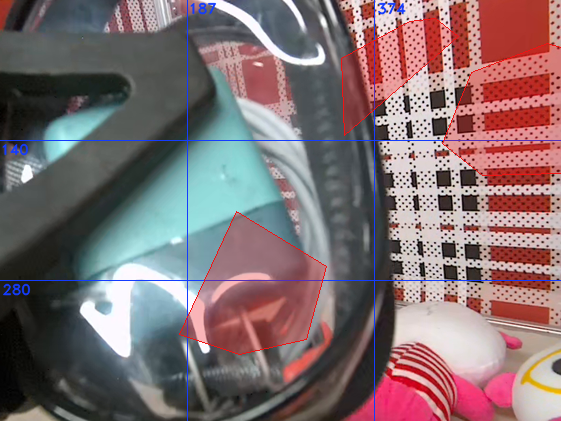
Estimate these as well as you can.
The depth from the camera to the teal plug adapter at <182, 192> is 8.5cm.
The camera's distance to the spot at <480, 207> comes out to 67.6cm.
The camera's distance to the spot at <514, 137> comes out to 62.6cm.
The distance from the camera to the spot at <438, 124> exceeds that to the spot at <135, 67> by 58.7cm.
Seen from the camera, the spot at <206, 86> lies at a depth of 8.5cm.
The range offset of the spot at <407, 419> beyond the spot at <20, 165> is 32.3cm.
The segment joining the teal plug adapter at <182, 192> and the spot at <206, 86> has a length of 1.9cm.
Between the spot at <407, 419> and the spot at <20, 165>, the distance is 40.3cm.
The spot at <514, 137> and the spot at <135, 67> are 62.6cm apart.
